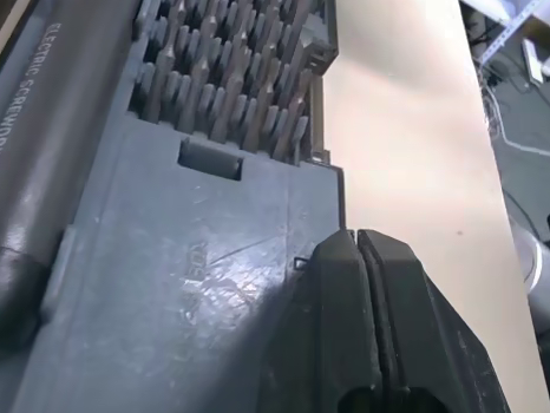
The spot at (503, 240) or the screwdriver handle at (18, 159), which one's closer?
(A) the screwdriver handle at (18, 159)
(B) the spot at (503, 240)
(A)
Of the spot at (390, 119) and the spot at (277, 82), which sits deeper in the scene?
(A) the spot at (277, 82)
(B) the spot at (390, 119)
(B)
How far away does the spot at (367, 175) sit from the point where this was shot?
(A) 15.1 cm
(B) 32.0 cm
(A)
How far back from the lens is the spot at (547, 280)?
(A) 56.3 cm
(B) 28.4 cm
(B)
Distance of the spot at (280, 18) from the lens?
(A) 13.9 cm
(B) 8.0 cm
(A)
